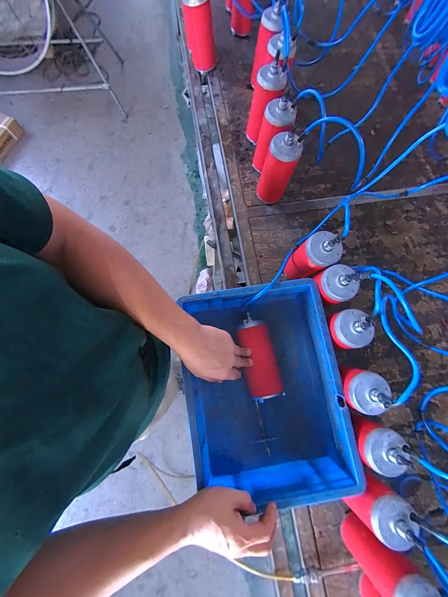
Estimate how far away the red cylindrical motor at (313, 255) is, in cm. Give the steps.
Edges: (283, 271), (341, 241)
Physical size ~ 15.0 cm
Size in the image = sqrt((341 - 283)**2 + (271 - 241)**2) = 65 px
Focal length ~ 240 px
Depth = focal length * physical size / size in the image = 240 * 15.0 / 65 = 55.4 cm
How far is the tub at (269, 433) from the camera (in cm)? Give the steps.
Edges: (256, 285), (285, 507)
Physical size ~ 48.9 cm
Size in the image = sqrt((285 - 256)**2 + (507 - 285)**2) = 224 px
Depth = focal length * physical size / size in the image = 240 * 48.9 / 224 = 52.4 cm
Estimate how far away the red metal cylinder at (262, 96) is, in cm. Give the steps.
Edges: (279, 50), (248, 141)
Physical size ~ 26.7 cm
Size in the image = sqrt((279 - 248)**2 + (141 - 50)**2) = 96 px
Depth = focal length * physical size / size in the image = 240 * 26.7 / 96 = 66.8 cm
